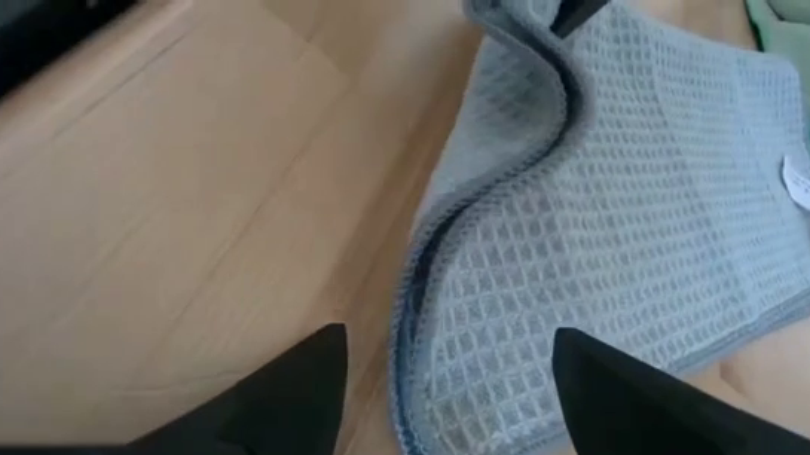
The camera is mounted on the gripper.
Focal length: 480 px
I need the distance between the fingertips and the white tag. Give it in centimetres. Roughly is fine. Roughly 37 cm
